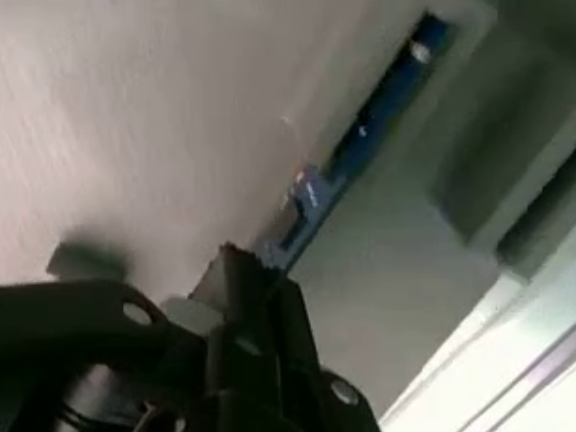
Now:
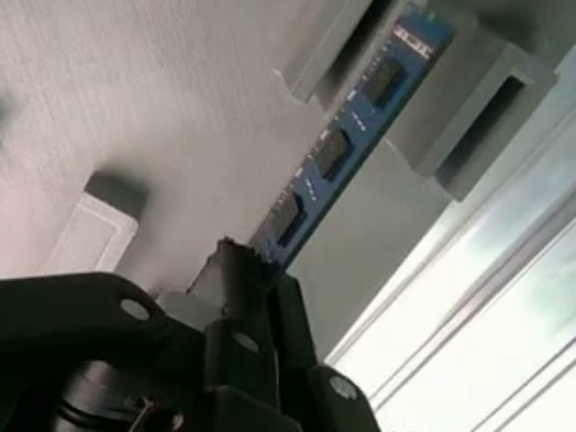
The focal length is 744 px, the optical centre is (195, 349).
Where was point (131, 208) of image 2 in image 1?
hidden
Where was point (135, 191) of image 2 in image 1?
[111, 266]
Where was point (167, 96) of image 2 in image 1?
[148, 151]
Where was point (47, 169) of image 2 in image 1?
[2, 241]
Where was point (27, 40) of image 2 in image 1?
out of view
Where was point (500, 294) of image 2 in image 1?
[560, 378]
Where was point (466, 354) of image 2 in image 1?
out of view
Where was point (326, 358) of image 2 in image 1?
out of view
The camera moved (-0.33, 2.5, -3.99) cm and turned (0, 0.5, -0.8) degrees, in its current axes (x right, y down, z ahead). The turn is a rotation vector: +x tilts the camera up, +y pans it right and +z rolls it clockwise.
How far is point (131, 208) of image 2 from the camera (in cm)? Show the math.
In image 1: hidden, so can't triangulate
Depth ≈ 20.3 cm
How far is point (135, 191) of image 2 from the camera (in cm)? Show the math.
In image 1: (111, 266)
Lens distortion: small
Without the rotation = (111, 266) rotated by (0, -0.5, 0.8) degrees = (106, 265)
Disparity in y = 265 - 191 = 74 px
Pixels from centre = 265 - 349 = -84 px
Depth = (focal length × move down - pixels from centre × move ahead) / disparity = (744 × 2.5 - (-84) × (-3.99)) / 74 = (1860 - 335.16) / 74 = 1524.84 / 74 = 20.6 cm
